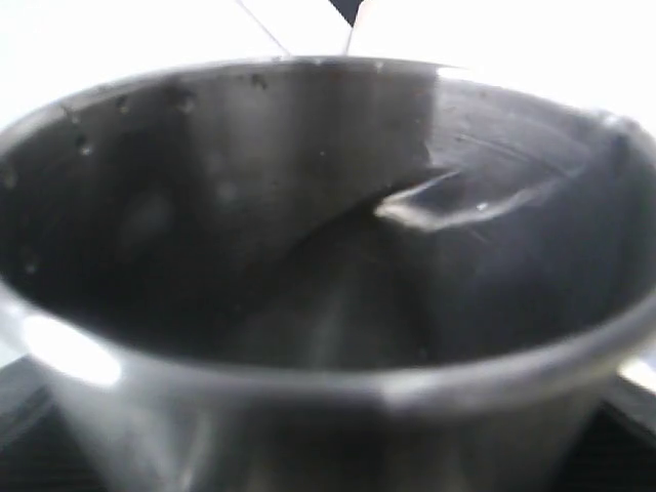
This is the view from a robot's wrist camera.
**Question:** Is the spot at (463, 32) nearer the camera than the spot at (514, 37) is?
**Answer:** No.

**Question:** Can you estimate how far the spot at (370, 29) is from the spot at (516, 30), in centimetres? No need to be exact.
**Answer:** About 35 cm.

**Question:** How far away does the spot at (370, 29) sit from the point where this was shot, in centimetres? No need to be exact.
**Answer:** About 81 cm.

**Question:** quick q: the spot at (105, 66) farther from cam than the spot at (22, 91)?
**Answer:** Yes.

**Question:** What's the distance from my viewpoint to the spot at (516, 30), in centimetres? No need to be exact.
**Answer:** About 49 cm.

**Question:** Depth estimate for the spot at (518, 59), please. Report lengths in centimetres. No need to be exact.
**Answer:** About 47 cm.

